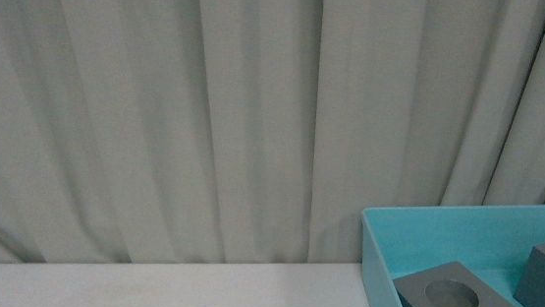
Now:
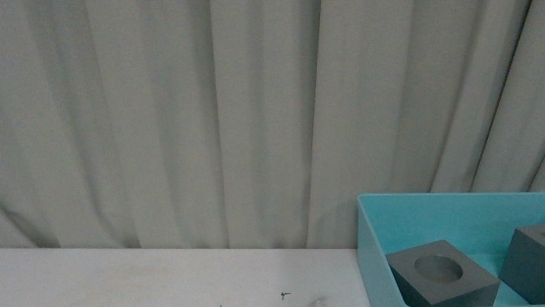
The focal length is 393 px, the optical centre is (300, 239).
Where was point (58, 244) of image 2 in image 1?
[43, 259]
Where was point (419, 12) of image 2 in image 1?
[433, 10]
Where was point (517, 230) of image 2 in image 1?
[534, 248]
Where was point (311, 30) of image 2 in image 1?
[312, 31]
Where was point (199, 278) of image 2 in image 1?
[193, 299]
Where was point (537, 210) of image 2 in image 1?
out of view
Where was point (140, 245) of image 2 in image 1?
[131, 260]
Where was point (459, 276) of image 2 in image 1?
[475, 306]
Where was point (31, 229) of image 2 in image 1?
[14, 244]
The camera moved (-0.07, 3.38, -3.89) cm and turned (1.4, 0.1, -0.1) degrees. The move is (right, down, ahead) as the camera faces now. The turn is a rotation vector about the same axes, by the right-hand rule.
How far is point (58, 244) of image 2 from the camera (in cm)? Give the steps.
Same point in image 1: (43, 259)
Lens distortion: small
Without the rotation = (43, 259) rotated by (-1.4, -0.1, 0.1) degrees = (42, 268)
Shift in y = 268 − 244 = 24 px
Pixels from centre = 268 − 239 = 29 px
Depth = (focal length × move down − pixels from centre × move ahead) / shift = (393 × 3.38 − 29 × (-3.89)) / 24 = (1328.34 − (-112.81)) / 24 = 1441.15 / 24 = 60.0 cm
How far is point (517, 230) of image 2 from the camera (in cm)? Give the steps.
Same point in image 1: (534, 248)
Lens distortion: small
Without the rotation = (534, 248) rotated by (-1.4, -0.1, 0.1) degrees = (533, 258)
Shift in y = 258 − 230 = 28 px
Pixels from centre = 258 − 239 = 19 px
Depth = (focal length × move down − pixels from centre × move ahead) / shift = (393 × 3.38 − 19 × (-3.89)) / 28 = (1328.34 − (-73.91)) / 28 = 1402.25 / 28 = 50.1 cm
